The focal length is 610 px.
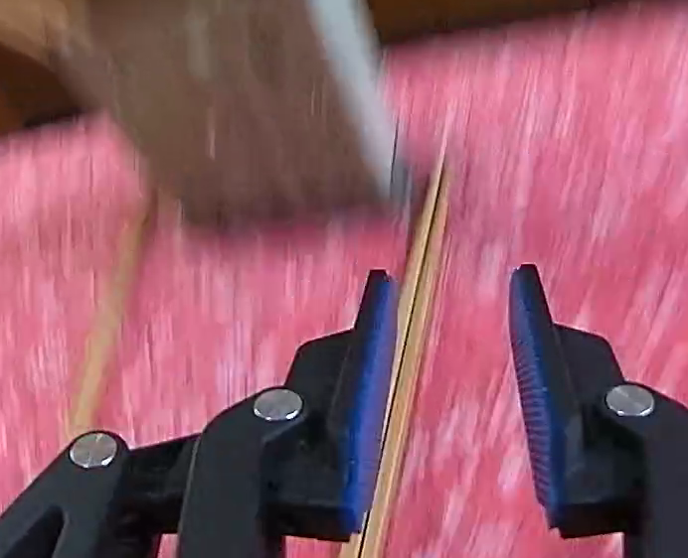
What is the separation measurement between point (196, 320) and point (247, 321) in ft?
0.097

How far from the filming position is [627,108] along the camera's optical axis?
29.2 centimetres

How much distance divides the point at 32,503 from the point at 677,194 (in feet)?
0.888

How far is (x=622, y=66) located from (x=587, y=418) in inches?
11.80

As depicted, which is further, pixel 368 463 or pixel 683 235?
pixel 683 235

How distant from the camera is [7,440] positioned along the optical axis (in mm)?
293

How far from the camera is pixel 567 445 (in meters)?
0.078

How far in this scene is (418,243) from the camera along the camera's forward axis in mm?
282

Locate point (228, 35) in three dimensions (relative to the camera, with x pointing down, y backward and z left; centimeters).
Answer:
(-9.2, -22.4, 4.8)

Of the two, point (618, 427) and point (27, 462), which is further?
point (27, 462)

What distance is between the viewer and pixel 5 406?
30.8 cm

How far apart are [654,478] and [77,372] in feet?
0.991

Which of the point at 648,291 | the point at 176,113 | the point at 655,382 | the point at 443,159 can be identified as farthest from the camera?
the point at 443,159

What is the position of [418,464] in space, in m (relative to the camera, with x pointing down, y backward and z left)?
(0.070, -0.221, -0.025)

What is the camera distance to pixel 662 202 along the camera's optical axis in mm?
250

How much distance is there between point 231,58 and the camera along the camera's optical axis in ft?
0.766

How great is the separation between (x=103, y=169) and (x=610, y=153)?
34.2cm

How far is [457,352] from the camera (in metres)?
0.244

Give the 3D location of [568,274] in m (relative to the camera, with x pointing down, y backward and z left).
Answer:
(0.000, -0.247, -0.093)

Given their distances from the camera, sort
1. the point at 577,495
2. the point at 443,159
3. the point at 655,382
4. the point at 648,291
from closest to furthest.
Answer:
the point at 577,495 < the point at 655,382 < the point at 648,291 < the point at 443,159

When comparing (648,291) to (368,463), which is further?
(648,291)

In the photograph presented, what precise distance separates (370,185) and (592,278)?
11.1 cm

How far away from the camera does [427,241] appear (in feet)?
0.921
